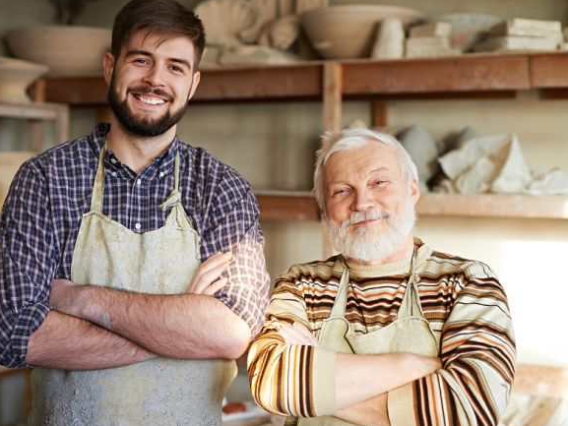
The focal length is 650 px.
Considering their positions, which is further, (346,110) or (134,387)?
(346,110)

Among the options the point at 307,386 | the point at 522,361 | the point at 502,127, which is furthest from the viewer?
the point at 502,127

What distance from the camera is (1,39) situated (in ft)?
11.7

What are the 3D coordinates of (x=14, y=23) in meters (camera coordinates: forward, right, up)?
(3.61, -1.51, 1.07)

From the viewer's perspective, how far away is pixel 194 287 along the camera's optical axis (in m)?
1.43

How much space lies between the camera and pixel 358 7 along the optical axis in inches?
107

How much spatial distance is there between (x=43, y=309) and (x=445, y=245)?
2.23 metres

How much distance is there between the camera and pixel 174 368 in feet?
4.74

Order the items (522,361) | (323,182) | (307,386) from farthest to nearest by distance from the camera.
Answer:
(522,361), (323,182), (307,386)

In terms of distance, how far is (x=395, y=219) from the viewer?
1.48 m

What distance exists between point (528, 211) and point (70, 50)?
2221 millimetres

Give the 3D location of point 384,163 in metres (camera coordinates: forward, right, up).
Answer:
(1.51, 0.23, 0.11)

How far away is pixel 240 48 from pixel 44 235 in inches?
69.3

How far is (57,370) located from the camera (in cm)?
143

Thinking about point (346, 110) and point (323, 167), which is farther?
point (346, 110)

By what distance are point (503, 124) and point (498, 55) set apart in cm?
61

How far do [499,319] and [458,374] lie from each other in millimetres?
156

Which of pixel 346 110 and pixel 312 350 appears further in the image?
pixel 346 110

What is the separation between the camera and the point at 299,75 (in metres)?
2.79

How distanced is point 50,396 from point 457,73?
1874mm

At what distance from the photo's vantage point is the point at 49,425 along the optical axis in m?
1.43

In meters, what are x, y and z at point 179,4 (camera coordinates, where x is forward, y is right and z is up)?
(1.52, -0.24, 0.49)

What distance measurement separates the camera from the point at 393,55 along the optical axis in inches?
105
